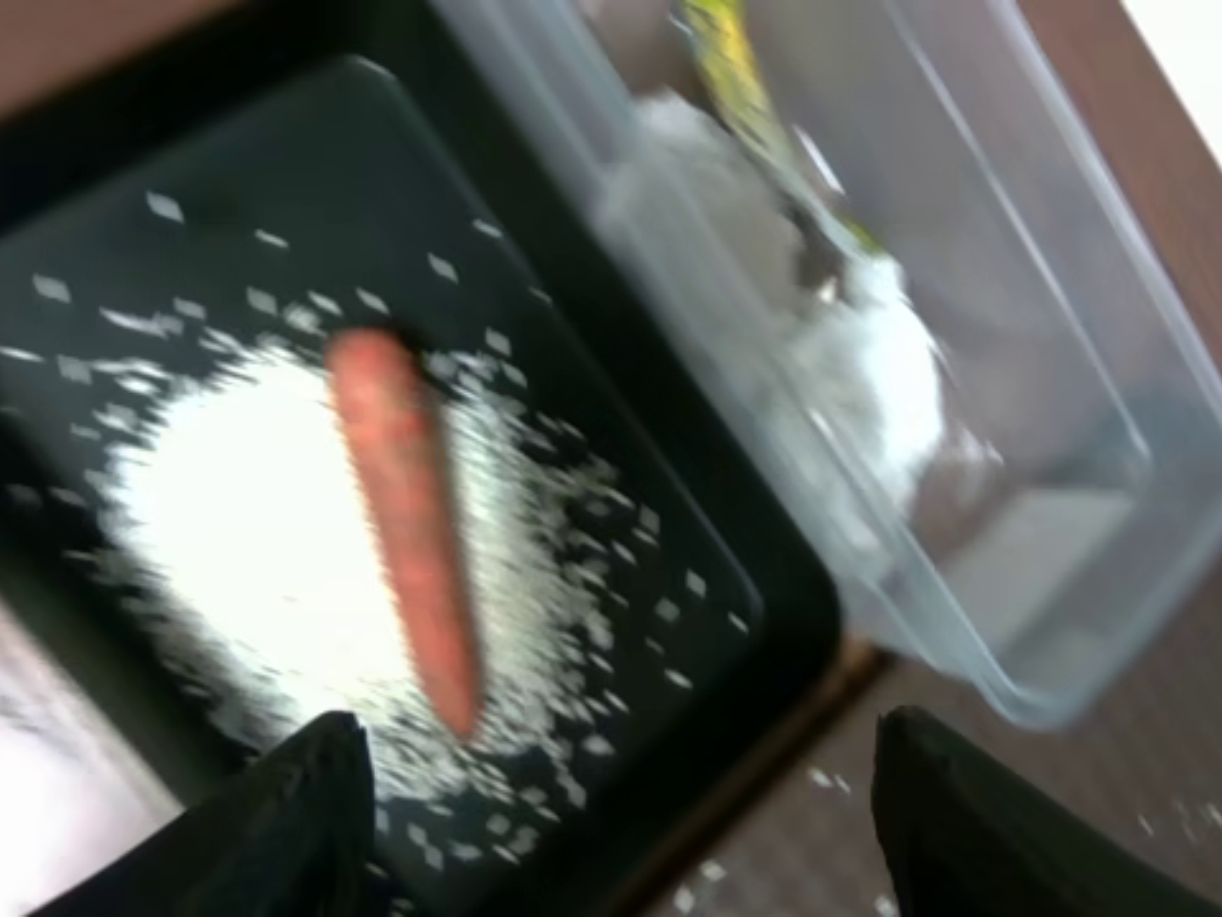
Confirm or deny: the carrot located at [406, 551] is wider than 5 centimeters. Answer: No.
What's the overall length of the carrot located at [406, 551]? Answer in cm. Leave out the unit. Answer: 13.0
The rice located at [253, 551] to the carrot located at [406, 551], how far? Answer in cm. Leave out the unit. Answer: 4.9
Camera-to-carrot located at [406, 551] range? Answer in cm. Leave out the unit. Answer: 25.1
